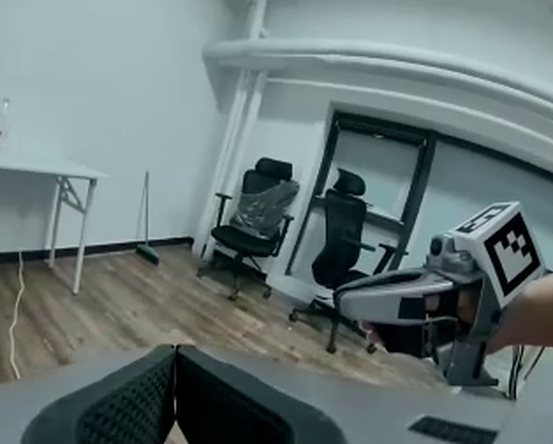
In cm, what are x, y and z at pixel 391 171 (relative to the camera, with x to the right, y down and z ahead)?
(111.1, -46.0, 263.0)

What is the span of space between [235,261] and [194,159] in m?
1.163

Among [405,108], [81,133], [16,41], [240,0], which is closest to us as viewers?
[16,41]

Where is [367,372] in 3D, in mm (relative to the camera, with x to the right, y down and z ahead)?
(660, 989, 1760)

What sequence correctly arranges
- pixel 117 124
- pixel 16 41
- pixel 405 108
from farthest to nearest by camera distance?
pixel 405 108
pixel 117 124
pixel 16 41

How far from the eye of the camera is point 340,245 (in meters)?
2.000

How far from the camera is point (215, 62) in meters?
2.449

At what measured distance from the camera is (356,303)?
9.61 inches

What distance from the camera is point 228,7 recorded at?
7.827 feet

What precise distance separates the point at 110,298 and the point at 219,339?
0.719 metres

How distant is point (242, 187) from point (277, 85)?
110.7 cm

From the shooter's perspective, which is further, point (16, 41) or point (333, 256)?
point (333, 256)

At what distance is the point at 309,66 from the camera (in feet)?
7.125

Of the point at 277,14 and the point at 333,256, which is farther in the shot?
the point at 277,14

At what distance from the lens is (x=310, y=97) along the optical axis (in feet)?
8.274

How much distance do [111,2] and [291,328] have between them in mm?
2674

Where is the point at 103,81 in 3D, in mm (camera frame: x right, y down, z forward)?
(-1111, -990, 1412)

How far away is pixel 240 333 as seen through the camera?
1.654 meters

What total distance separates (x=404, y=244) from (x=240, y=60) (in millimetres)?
2254

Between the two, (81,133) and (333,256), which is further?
(333,256)

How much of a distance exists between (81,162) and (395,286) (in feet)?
6.272

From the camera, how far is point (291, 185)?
2.514 m

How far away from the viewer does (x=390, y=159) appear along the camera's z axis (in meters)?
2.632
